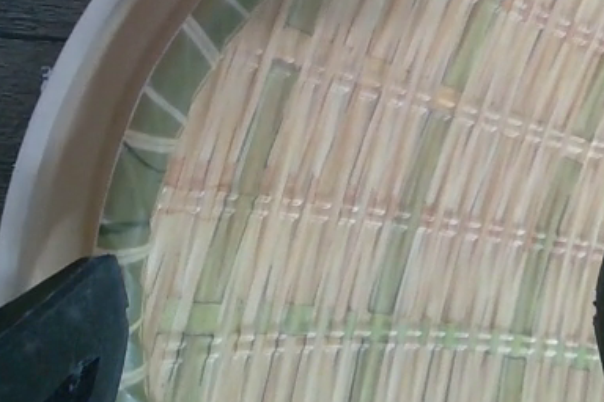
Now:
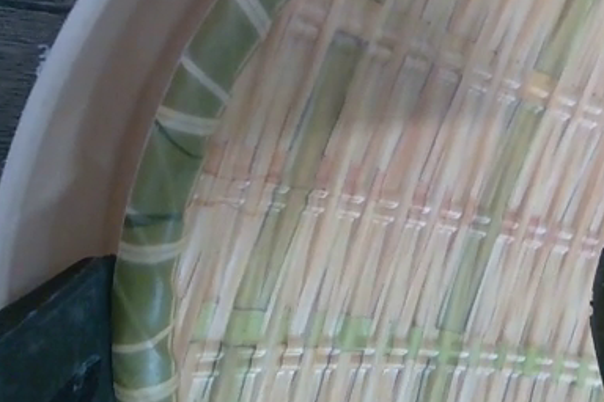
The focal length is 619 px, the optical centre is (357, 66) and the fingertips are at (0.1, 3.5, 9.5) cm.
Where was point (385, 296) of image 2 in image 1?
[323, 286]
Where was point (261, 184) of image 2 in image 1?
[214, 193]
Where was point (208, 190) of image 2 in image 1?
[169, 200]
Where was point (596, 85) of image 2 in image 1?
[494, 95]
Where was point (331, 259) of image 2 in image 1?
[275, 256]
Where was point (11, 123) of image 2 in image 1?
out of view
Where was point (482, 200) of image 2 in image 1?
[402, 198]
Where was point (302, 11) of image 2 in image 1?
[245, 44]
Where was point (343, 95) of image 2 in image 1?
[281, 113]
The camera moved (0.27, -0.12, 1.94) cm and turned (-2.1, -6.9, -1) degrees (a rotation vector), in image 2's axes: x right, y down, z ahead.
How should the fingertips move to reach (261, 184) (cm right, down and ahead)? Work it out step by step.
Match in image 1: (214, 193)
Lens distortion: small
Corrected for the turn = (214, 193) rotated by (2.1, 6.9, 1) degrees = (290, 165)
Parallax in x = 290 - 261 = 29 px
Pixels from centre = 290 - 357 = -67 px
Depth = (focal length × move right - pixels from centre × move ahead) / parallax = (619 × 0.27 - (-67) × 1.94) / 29 = (167.13 - (-129.98)) / 29 = 297.11 / 29 = 10.2 cm
Right of the camera = (x - centre x) × depth / focal length = (261 - 357) × 10.2 / 619 = -1.6 cm
Down from the camera = (y - centre y) × depth / focal length = (184 - 66) × 10.2 / 619 = 1.9 cm
From the fingertips = (right, down, depth) - fingertips = (-1.6, 1.9, 10.2) - (0.1, 3.5, 9.5) = (-1.7, -1.6, 0.7) cm
Would the fingertips close on that exact spot? maybe
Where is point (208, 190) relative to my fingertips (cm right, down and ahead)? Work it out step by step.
Match in image 1: (169, 200)
Lens distortion: small
Corrected for the turn = (169, 200) rotated by (2.1, 6.9, 1) degrees = (247, 170)
Parallax in x = 247 - 208 = 39 px
Pixels from centre = 247 - 357 = -110 px
Depth = (focal length × move right - pixels from centre × move ahead) / parallax = (619 × 0.27 - (-110) × 1.94) / 39 = (167.13 - (-213.4)) / 39 = 380.53 / 39 = 9.8 cm
Right of the camera = (x - centre x) × depth / focal length = (208 - 357) × 9.8 / 619 = -2.4 cm
Down from the camera = (y - centre y) × depth / focal length = (190 - 66) × 9.8 / 619 = 2.0 cm
From the fingertips = (right, down, depth) - fingertips = (-2.4, 2.0, 9.8) - (0.1, 3.5, 9.5) = (-2.5, -1.5, 0.3) cm
Would the fingertips close on that exact spot? maybe
